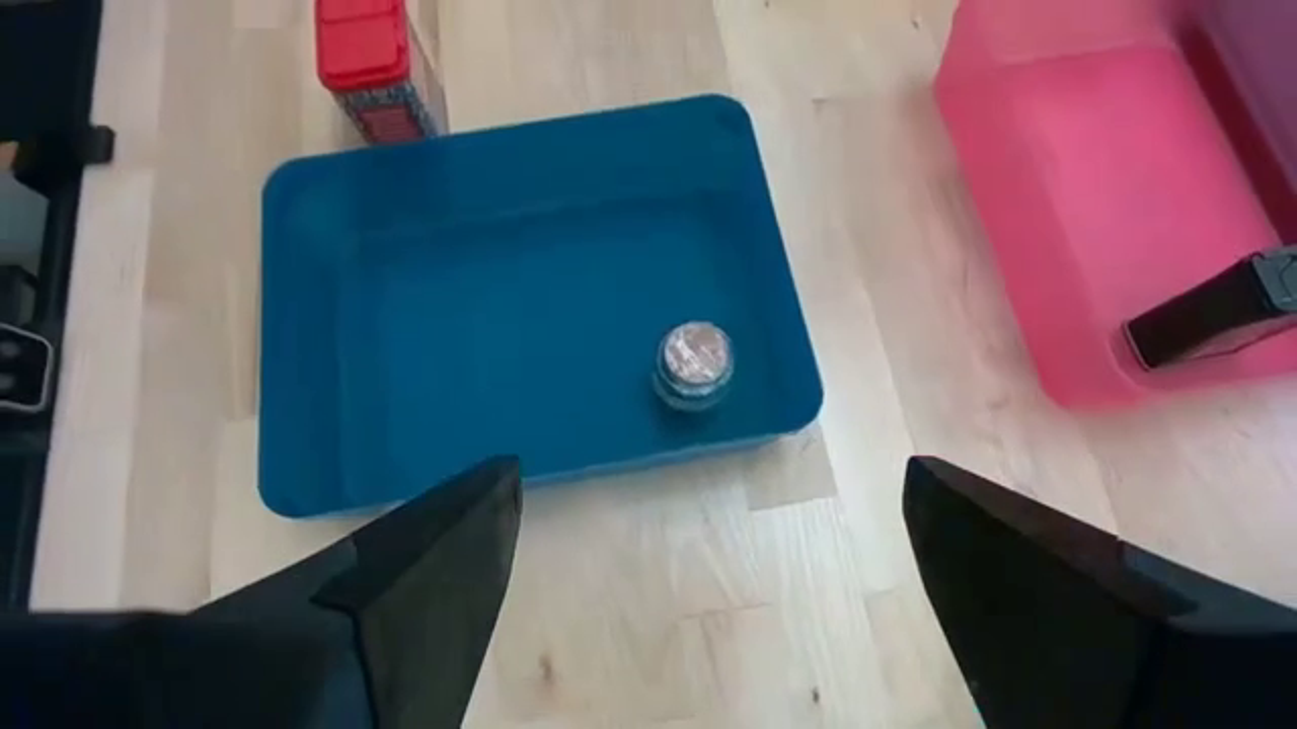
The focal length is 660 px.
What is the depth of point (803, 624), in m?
0.328
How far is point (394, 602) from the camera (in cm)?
6.4
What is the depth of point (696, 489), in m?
0.350
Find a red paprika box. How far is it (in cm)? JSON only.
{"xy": [371, 53], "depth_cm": 34.0}
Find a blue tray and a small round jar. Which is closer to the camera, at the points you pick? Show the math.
Blue tray: pixel (493, 260), depth ≈ 39.2 cm
Small round jar: pixel (696, 353), depth ≈ 30.9 cm
Depths: 30.9 < 39.2
Closer: small round jar
